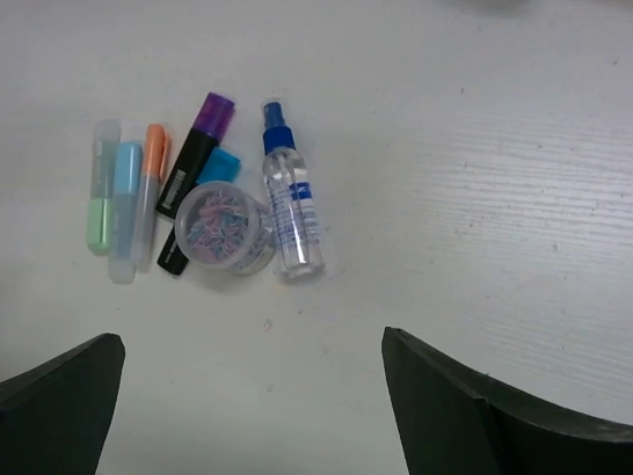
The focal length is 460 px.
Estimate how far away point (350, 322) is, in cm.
32.3
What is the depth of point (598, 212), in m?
0.276
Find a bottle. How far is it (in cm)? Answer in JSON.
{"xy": [284, 170], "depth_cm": 33.1}
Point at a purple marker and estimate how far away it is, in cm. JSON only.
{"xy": [215, 115], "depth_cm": 36.0}
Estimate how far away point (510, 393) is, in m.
0.092
